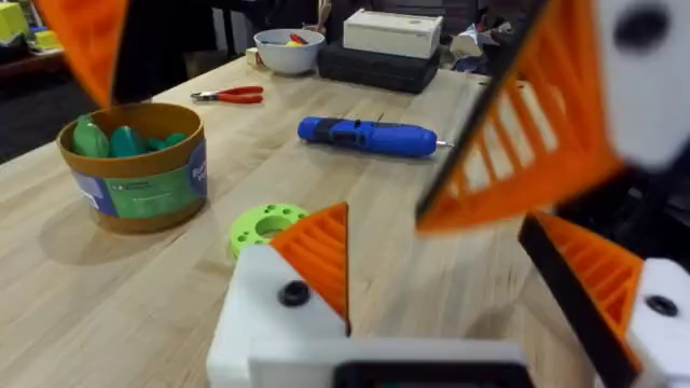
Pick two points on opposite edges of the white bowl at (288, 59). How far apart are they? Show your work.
Actual size: about 12.2 cm
Edge pixels: (259, 51), (317, 51)
Apparent size = 317 - 259 = 58 px
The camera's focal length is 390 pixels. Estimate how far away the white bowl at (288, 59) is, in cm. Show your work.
Depth = focal length * actual size / apparent size = 390 * 12.2 / 58 = 82.0 cm
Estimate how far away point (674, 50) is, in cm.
10.7
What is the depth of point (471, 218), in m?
0.149
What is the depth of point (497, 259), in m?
0.411
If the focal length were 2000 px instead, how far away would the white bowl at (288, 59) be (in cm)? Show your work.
Depth = focal length * actual size / apparent size = 2000 * 12.2 / 58 = 420.7 cm
